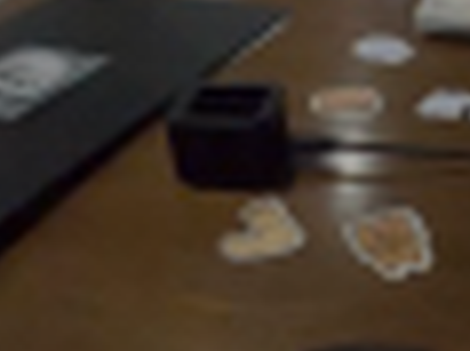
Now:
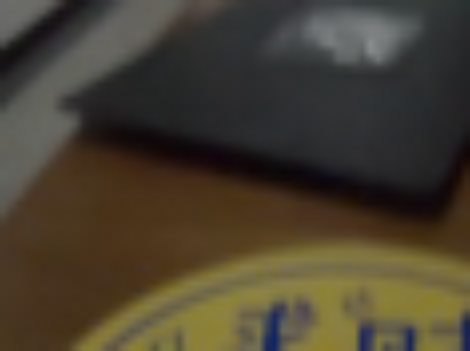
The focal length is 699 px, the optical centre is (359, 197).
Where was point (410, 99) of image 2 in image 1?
out of view
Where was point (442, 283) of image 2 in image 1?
out of view
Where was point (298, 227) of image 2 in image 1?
out of view
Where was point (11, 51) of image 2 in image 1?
out of view
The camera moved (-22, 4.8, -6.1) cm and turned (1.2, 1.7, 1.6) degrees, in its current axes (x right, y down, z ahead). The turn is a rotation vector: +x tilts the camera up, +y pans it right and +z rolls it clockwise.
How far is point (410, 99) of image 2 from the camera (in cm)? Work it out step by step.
Match in image 1: out of view, so can't triangulate
Depth by eye ≈ 37.7 cm
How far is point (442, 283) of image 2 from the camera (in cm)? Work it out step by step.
Match in image 1: out of view, so can't triangulate
Depth by eye ≈ 27.4 cm
